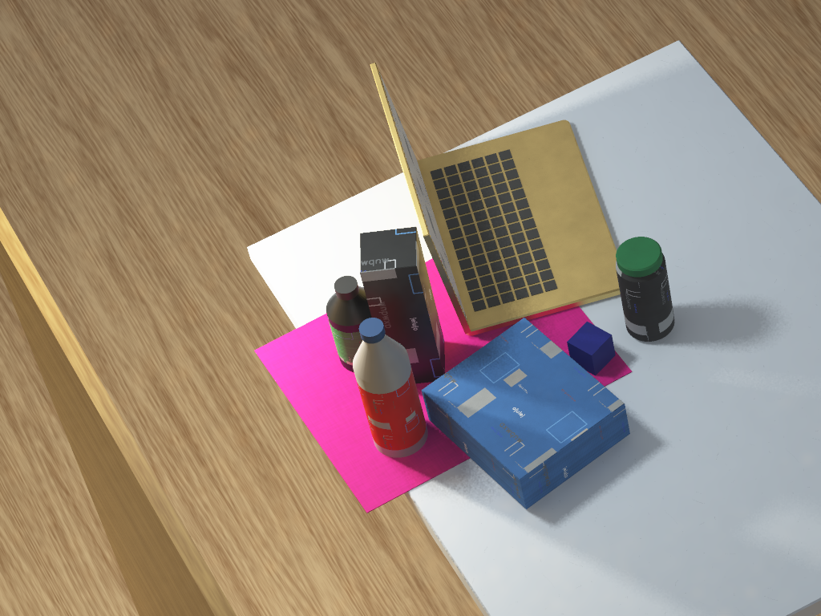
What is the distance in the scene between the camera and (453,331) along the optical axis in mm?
3908

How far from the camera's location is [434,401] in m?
3.759

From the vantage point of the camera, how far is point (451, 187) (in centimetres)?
405.7

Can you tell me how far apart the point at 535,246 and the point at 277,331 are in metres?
1.212

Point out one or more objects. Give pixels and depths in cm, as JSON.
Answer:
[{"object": "cube", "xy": [592, 348], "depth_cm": 379.8}, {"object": "laptop", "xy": [510, 223], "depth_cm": 399.8}]

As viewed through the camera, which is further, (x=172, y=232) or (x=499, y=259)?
(x=172, y=232)

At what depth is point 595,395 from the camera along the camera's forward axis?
12.209ft

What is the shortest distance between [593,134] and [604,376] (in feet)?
1.393

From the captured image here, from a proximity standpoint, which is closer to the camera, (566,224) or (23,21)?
(566,224)

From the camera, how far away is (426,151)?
5.323 meters

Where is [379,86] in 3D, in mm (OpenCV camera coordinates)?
(-40, -286, 3927)

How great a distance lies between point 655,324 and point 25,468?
1535 mm

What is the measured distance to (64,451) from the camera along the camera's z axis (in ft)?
16.441

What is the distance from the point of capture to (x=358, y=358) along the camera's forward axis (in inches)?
145.01

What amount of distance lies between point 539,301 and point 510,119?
4.838 feet

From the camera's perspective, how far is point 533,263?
12.938ft

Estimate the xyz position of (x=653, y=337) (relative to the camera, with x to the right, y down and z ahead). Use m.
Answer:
(0.305, 0.037, 3.830)

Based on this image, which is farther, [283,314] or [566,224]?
[283,314]
